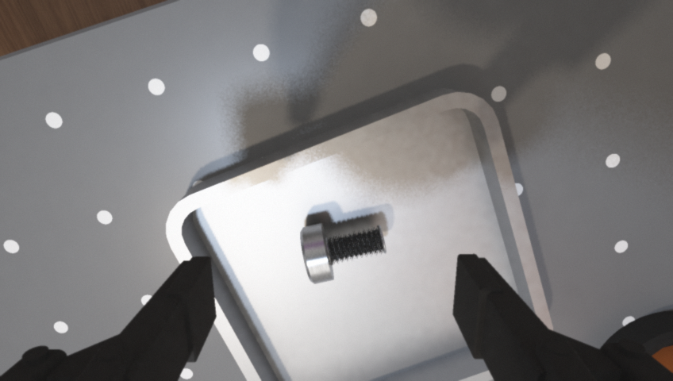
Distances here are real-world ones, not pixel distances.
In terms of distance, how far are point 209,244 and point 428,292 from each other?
13.0 cm

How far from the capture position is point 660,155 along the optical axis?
234 millimetres

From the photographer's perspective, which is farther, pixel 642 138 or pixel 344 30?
pixel 642 138

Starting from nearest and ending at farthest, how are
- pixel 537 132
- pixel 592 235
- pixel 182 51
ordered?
pixel 182 51 → pixel 537 132 → pixel 592 235

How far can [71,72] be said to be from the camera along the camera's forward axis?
20.5cm

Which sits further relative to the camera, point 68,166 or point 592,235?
point 592,235

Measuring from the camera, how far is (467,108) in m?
0.20

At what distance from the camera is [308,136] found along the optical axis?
0.22 metres

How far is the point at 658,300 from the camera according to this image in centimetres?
26.3

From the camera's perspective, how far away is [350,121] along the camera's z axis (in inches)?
8.63

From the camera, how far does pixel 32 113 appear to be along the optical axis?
0.690 ft

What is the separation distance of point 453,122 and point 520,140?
4.0cm

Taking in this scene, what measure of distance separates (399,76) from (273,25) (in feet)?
0.22

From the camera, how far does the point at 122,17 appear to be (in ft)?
0.66

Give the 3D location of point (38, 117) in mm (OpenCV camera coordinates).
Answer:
(-150, -36, 211)

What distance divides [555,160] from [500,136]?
52 mm

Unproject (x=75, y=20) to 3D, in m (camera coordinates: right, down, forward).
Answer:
(-0.621, -0.406, 1.001)
